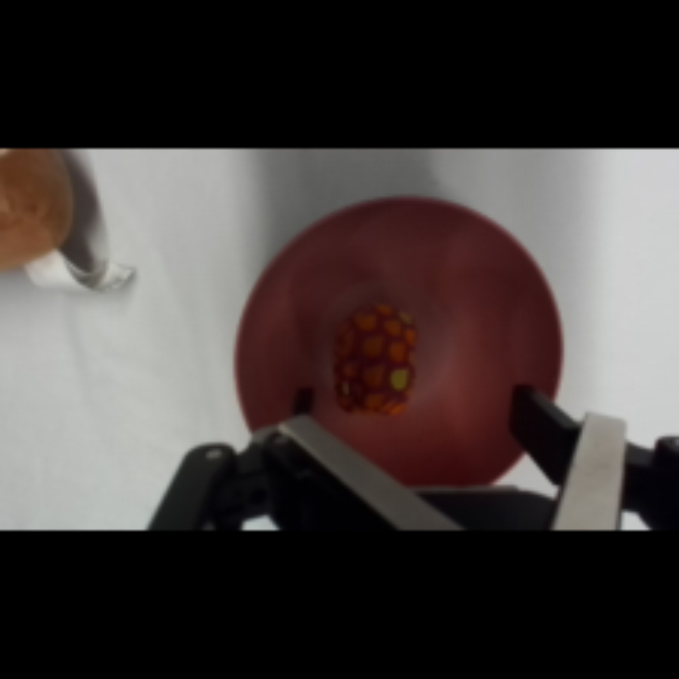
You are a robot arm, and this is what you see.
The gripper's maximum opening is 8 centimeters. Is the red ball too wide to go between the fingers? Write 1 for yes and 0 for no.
0
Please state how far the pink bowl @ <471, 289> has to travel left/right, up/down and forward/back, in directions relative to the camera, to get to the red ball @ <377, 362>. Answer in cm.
Left by 6.0 centimeters, down by 4.3 centimeters and back by 2.8 centimeters
